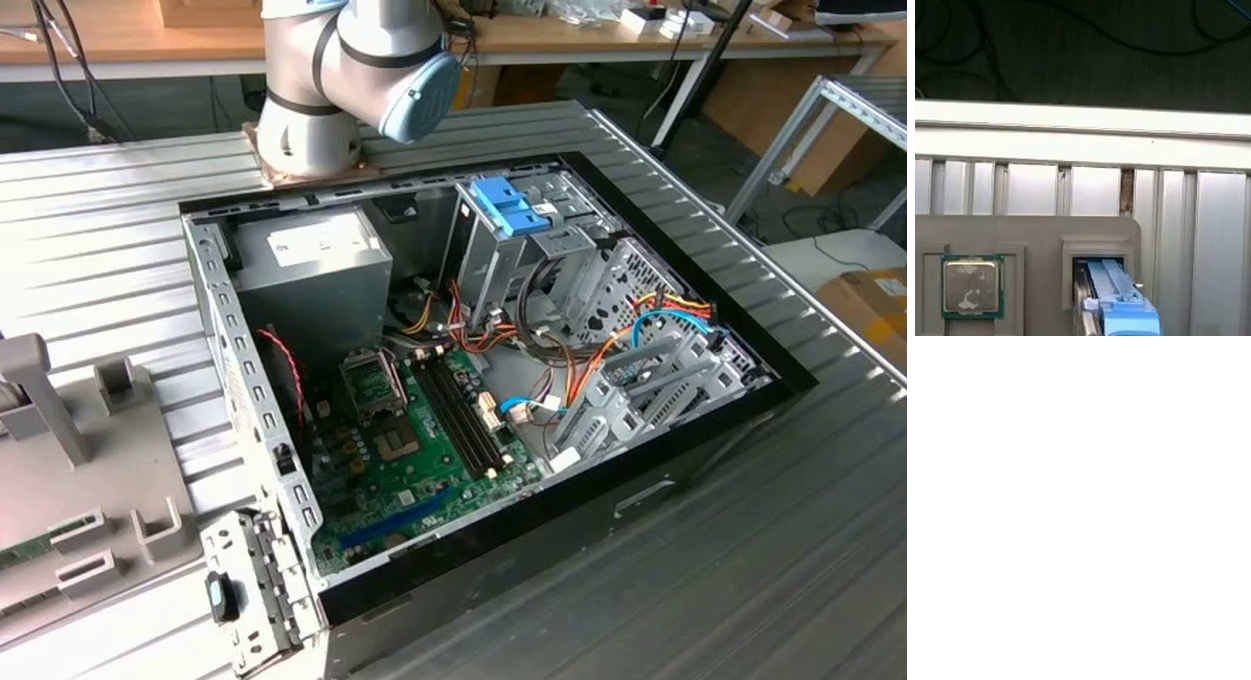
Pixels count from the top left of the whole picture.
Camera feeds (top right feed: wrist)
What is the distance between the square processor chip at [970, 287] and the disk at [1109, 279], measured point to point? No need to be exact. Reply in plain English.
distance from the square processor chip at [970, 287] to the disk at [1109, 279] is roughly 4 in
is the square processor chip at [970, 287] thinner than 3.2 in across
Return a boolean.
true
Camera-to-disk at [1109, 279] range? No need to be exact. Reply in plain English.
The z-distance from the camera to the disk at [1109, 279] is 8 in.
